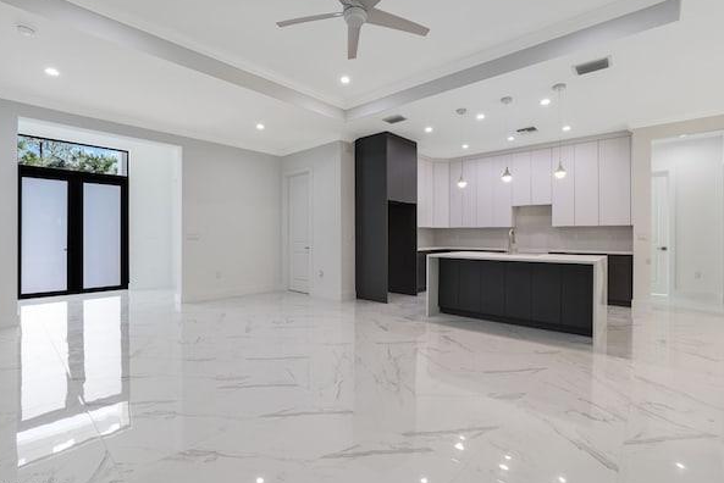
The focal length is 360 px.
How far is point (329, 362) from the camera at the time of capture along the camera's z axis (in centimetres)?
316

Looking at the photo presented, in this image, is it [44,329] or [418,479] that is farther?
[44,329]

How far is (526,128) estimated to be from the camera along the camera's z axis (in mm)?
5662

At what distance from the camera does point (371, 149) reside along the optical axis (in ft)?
20.0

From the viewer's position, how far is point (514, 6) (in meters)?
3.02

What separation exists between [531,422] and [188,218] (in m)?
5.80

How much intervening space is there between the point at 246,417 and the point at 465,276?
327cm

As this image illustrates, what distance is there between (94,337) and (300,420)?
3.17 m

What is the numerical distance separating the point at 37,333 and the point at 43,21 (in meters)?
3.23

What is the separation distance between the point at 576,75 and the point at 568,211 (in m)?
3.18

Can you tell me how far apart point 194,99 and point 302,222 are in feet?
9.67

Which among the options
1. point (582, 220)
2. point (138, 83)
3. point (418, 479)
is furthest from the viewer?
point (582, 220)

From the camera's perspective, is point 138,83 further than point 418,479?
Yes

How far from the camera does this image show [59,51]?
349 cm

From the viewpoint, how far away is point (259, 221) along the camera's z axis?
7.12 meters

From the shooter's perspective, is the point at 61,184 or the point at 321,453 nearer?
the point at 321,453

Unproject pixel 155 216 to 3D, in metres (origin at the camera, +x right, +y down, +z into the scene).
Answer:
(-4.39, -0.53, 7.87)

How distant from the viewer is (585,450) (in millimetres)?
1822

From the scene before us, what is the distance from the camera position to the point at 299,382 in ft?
9.04

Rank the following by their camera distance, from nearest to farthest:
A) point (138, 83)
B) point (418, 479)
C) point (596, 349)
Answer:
1. point (418, 479)
2. point (596, 349)
3. point (138, 83)

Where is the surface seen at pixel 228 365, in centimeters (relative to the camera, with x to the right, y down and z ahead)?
(-113, 106, 312)

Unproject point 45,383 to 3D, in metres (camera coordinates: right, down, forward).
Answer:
(-2.36, 1.07, 2.78)

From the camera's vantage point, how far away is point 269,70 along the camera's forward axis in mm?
4256
